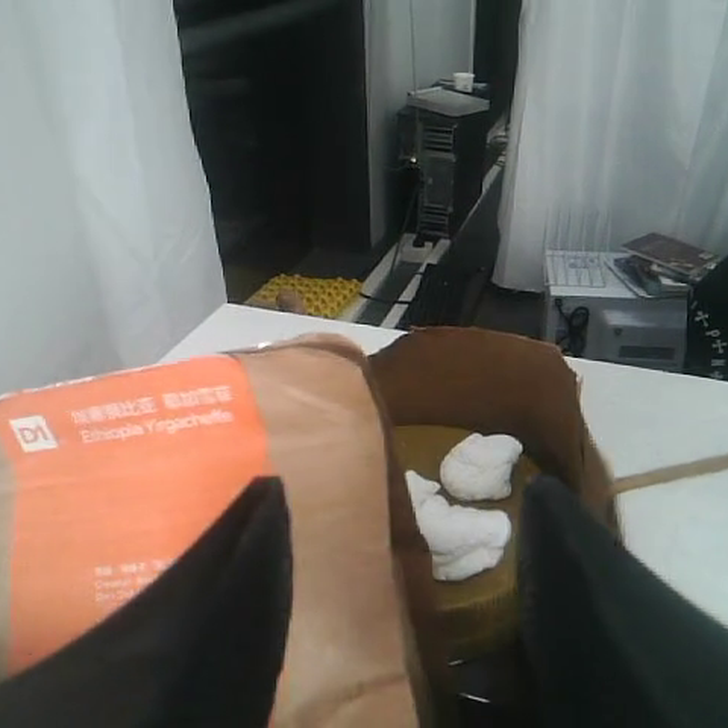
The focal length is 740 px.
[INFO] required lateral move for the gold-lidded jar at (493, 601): right
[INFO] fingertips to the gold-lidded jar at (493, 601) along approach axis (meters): 0.07
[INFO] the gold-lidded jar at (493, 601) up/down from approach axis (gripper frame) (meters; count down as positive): 0.07
